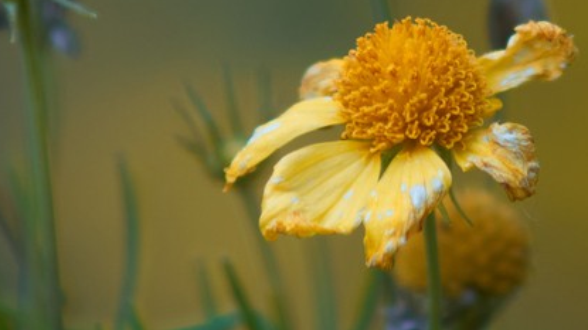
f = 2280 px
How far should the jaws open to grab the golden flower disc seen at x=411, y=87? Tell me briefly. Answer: That'd be about 11 mm.
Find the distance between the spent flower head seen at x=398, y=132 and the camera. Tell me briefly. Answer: 167 mm, roughly.
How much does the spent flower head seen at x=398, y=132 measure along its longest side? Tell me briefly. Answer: I'd say 25 mm.
